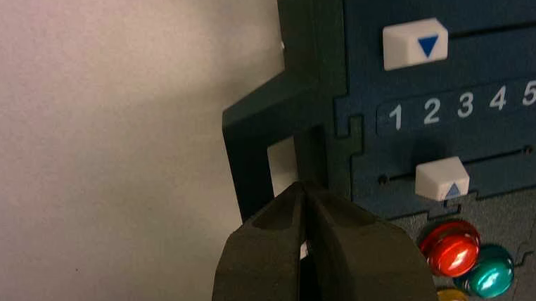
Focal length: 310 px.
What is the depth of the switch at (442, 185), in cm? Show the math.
Physical size ≈ 1.6 cm
Edge pixels: (437, 160), (445, 199)
Size in the image = √((445 − 437)² + (199 − 160)²) = 40 px
Depth = focal length × physical size / size in the image = 310 × 1.6 / 40 = 12.4 cm
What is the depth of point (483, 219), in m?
0.151
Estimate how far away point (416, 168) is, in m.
0.125
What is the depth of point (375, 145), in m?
0.117
